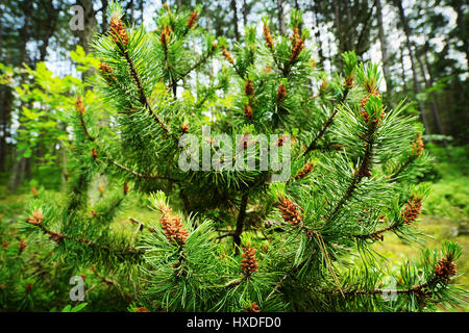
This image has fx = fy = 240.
### Report the depth value at the young pine cone at pixel x=296, y=44. Give it in centimetres. Round it.
Approximately 37 centimetres

### Which sits closer to the camera, the reddish-brown pollen cone at pixel x=173, y=228 or the pine branch at pixel x=89, y=242, in this frame?
The reddish-brown pollen cone

### Tell me how wide the reddish-brown pollen cone at pixel x=173, y=228 is. Give it in centimetres. Round it.
Approximately 2 centimetres

### How much jaw opening does the young pine cone at pixel x=296, y=44 require? Give it in centimetres. Round it.
Approximately 2 centimetres

